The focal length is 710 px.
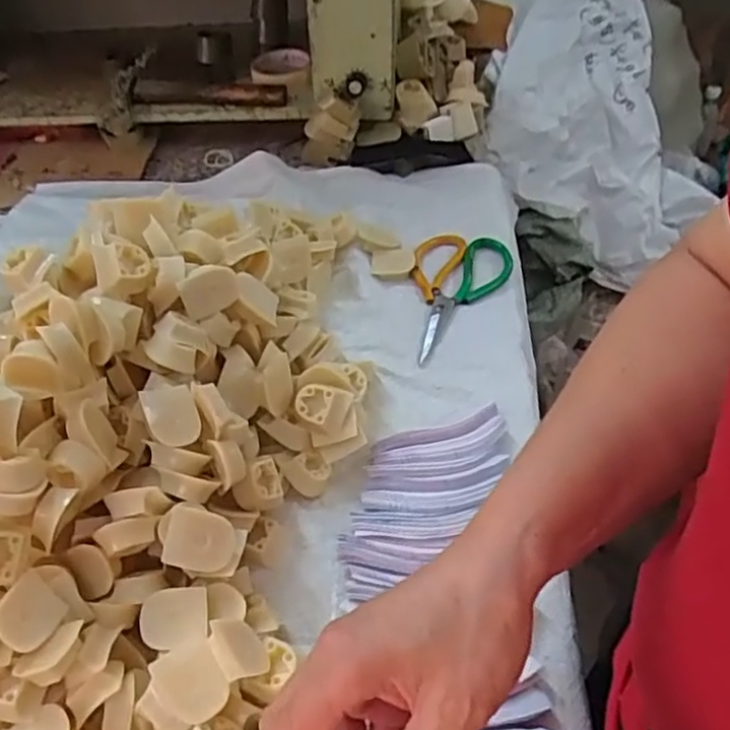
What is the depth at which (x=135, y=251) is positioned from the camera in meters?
0.538

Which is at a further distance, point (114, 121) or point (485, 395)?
point (114, 121)

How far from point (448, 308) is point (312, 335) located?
0.580 feet

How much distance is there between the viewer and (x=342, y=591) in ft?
1.709

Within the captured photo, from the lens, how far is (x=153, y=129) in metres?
0.981

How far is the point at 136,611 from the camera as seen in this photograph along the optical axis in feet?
1.532

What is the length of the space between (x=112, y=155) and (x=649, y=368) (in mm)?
871

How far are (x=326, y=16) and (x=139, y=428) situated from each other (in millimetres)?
610

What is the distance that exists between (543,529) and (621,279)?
1.306 metres

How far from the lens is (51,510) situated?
44.3 centimetres

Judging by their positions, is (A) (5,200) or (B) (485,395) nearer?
(B) (485,395)

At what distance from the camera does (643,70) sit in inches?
64.57

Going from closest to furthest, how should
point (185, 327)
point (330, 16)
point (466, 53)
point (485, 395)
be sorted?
point (185, 327) < point (485, 395) < point (330, 16) < point (466, 53)

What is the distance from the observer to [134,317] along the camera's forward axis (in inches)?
20.70

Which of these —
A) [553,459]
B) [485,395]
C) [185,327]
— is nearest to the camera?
[553,459]

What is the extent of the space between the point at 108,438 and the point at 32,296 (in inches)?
4.73

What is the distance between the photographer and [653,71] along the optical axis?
1.666 meters

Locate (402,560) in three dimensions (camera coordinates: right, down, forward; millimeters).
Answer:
(26, 144, 519)

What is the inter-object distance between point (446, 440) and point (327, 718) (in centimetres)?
37.0

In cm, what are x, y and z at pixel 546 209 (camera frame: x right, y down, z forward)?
(32.4, -28.0, 135.6)

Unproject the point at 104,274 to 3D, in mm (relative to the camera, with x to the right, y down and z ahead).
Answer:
(-200, -69, 524)

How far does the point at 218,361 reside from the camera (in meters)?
0.591

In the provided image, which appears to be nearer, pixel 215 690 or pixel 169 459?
pixel 215 690
